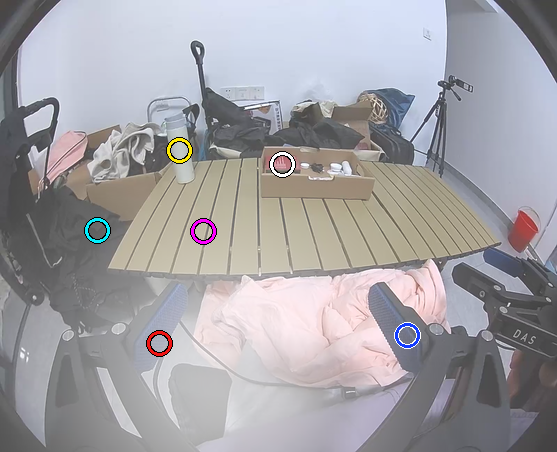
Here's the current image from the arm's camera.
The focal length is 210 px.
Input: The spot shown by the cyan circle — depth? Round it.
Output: 56 cm.
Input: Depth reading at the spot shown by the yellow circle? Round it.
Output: 54 cm.
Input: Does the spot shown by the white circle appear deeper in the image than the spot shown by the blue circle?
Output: Yes.
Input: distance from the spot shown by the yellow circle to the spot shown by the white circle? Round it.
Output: 30 cm.
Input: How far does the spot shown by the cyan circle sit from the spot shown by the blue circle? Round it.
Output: 86 cm.
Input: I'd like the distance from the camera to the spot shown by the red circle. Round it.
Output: 7 cm.
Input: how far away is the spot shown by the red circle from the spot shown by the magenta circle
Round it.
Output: 41 cm.
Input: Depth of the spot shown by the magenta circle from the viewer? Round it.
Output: 46 cm.
